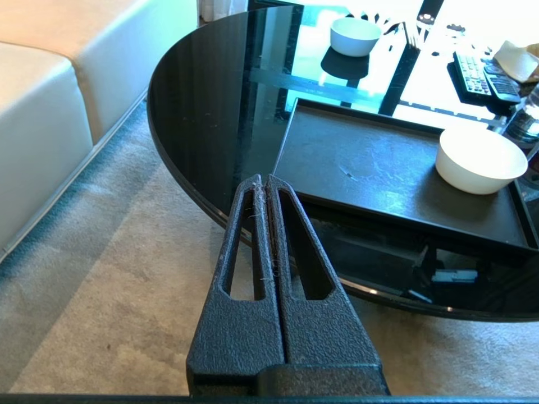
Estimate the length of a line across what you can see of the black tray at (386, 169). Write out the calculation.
Actual span: about 35.6 cm
Endpoints: (284, 139), (526, 210)
Span in pixels = sqrt((526 - 284)^2 + (210 - 139)^2) = 252 px
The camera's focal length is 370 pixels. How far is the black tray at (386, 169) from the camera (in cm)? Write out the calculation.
Distance from the camera = focal length * actual span / span in pixels = 370 * 35.6 / 252 = 52.3 cm
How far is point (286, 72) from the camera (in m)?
0.762
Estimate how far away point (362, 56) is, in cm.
84.2
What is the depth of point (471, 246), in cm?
46.9
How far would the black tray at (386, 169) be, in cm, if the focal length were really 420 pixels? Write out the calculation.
Distance from the camera = focal length * actual span / span in pixels = 420 * 35.6 / 252 = 59.3 cm
